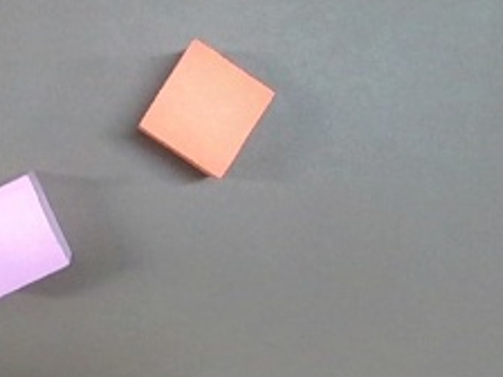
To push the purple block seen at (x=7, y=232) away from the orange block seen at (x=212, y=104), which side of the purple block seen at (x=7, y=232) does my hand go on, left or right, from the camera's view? right
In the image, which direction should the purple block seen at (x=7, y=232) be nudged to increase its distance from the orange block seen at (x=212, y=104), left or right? left
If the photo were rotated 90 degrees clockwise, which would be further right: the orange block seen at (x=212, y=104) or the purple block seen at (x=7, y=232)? the orange block
